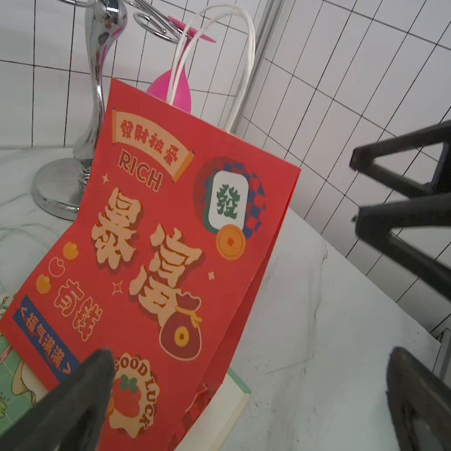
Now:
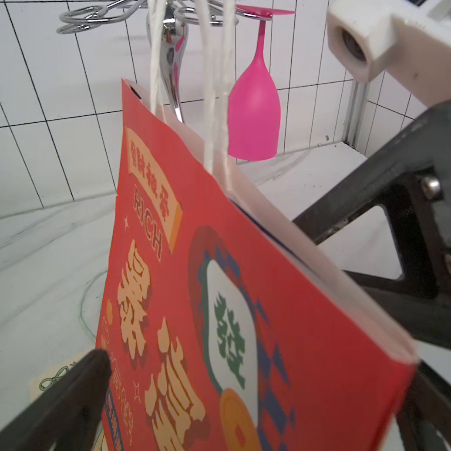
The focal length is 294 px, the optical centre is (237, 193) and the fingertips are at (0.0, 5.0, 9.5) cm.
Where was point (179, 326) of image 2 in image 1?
[178, 221]
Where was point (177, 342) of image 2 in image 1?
[174, 231]
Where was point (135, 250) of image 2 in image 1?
[119, 194]
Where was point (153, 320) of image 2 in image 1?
[145, 231]
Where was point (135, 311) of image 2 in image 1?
[119, 235]
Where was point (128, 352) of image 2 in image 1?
[106, 267]
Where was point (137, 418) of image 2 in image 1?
[113, 306]
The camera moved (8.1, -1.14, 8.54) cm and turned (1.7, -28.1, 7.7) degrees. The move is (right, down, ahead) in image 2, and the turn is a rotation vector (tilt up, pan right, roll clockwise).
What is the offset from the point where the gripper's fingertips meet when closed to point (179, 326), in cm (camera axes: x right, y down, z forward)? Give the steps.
Match in image 1: (178, 221)
Lens distortion: small
Without the rotation = (178, 221) rotated by (-1.7, 28.1, -7.7) degrees = (330, 229)
Disparity in x = 330 - 179 = 151 px
Pixels from centre = 330 - 237 = 93 px
Depth = (focal length * move right - pixels from centre * move ahead) / disparity = (294 * 8.1 - 93 * 8.54) / 151 = (2381.4 - 794.22) / 151 = 1587.18 / 151 = 10.5 cm
Right of the camera ~ -2.1 cm
Down from the camera ~ 4.5 cm
Offset = (right, down, depth) - fingertips = (-2.1, 4.5, 10.5) - (0.0, 5.0, 9.5) = (-2.1, -0.5, 1.0) cm
Between the fingers? maybe
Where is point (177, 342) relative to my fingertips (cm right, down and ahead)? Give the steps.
Match in image 1: (174, 231)
Lens distortion: small
Without the rotation = (174, 231) rotated by (-1.7, 28.1, -7.7) degrees = (328, 239)
Disparity in x = 328 - 177 = 151 px
Pixels from centre = 328 - 237 = 91 px
Depth = (focal length * move right - pixels from centre * move ahead) / disparity = (294 * 8.1 - 91 * 8.54) / 151 = (2381.4 - 777.14) / 151 = 1604.26 / 151 = 10.6 cm
Right of the camera ~ -2.2 cm
Down from the camera ~ 5.1 cm
Offset = (right, down, depth) - fingertips = (-2.2, 5.1, 10.6) - (0.0, 5.0, 9.5) = (-2.2, 0.1, 1.1) cm
Between the fingers? maybe
